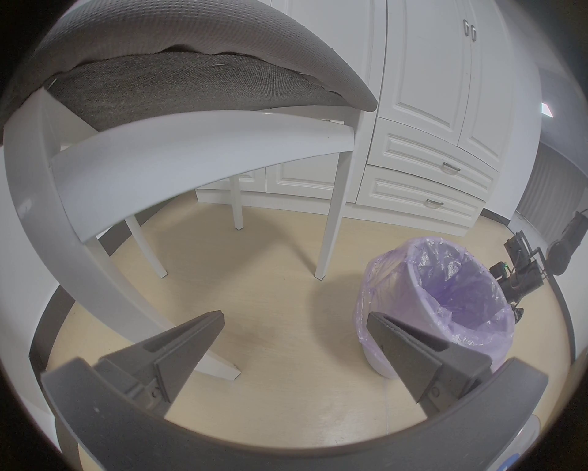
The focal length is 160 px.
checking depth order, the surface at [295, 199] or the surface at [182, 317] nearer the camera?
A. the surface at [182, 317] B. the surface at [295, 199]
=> A
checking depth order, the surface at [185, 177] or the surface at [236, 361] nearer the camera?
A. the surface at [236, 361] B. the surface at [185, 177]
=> B
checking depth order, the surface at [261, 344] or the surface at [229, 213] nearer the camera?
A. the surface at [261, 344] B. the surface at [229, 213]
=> A
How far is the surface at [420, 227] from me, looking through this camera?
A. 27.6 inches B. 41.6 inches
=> A
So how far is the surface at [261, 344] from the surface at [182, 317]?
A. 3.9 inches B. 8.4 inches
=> B
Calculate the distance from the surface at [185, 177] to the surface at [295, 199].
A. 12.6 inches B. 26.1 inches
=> B
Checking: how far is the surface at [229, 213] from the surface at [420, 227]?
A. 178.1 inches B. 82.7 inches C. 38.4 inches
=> C
